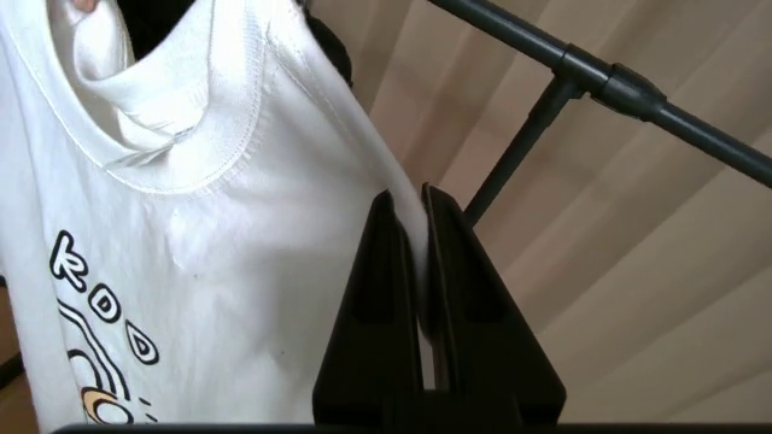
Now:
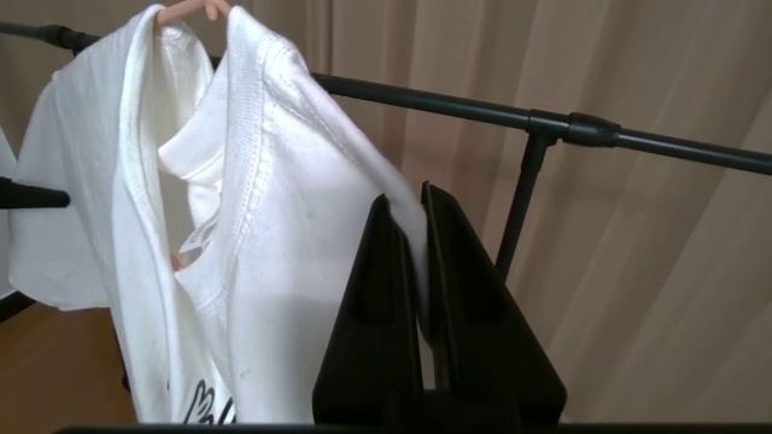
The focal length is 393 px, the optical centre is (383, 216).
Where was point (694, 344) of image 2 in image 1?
[601, 334]
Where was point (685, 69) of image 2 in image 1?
[725, 60]
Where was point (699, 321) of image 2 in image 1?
[614, 316]
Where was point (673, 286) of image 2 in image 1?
[606, 280]
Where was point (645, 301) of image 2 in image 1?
[575, 287]
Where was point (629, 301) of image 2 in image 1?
[560, 283]
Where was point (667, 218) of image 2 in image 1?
[629, 215]
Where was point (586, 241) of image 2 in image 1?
[544, 216]
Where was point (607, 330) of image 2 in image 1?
[530, 304]
